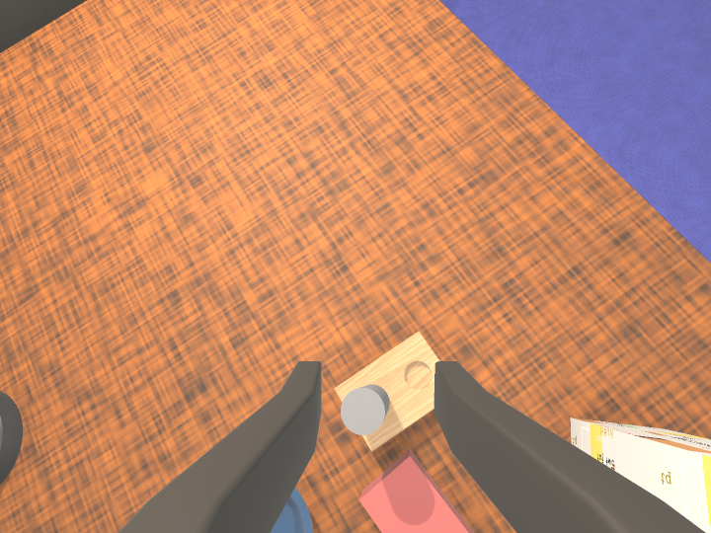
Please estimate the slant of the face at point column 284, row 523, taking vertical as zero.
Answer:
90°
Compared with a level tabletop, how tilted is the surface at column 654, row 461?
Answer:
90°
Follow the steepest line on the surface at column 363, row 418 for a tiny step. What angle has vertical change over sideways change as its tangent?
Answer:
0°
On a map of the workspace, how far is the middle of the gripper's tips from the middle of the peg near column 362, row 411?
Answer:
0.02 metres
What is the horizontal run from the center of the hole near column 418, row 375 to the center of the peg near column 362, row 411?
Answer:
0.04 metres
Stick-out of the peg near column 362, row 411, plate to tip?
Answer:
0.06 metres
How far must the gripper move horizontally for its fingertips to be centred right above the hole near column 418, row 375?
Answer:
0.02 metres
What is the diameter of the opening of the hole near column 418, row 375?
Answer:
0.02 metres
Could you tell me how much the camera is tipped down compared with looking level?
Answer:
73°
